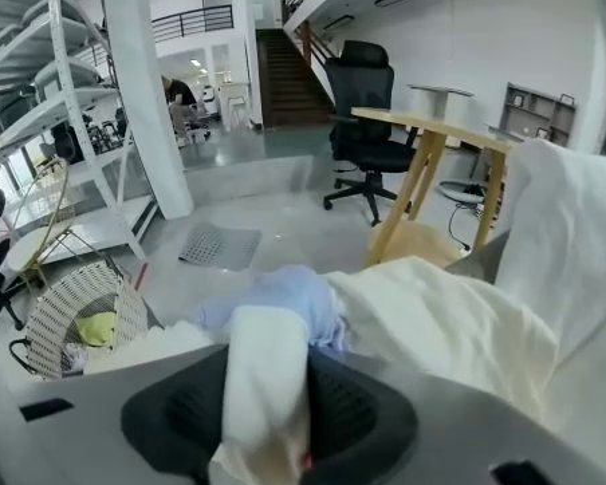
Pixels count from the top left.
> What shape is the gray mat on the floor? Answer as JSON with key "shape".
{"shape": "rectangular"}
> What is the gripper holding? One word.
Cloth
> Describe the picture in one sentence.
A gripper holds pale fabric in a bright room with a black office chair, a wooden-legged table, a woven basket, white shelves and a staircase in the background.
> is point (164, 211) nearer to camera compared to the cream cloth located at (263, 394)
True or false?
false
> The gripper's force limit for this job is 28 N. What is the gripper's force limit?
The gripper's force limit is 28 N.
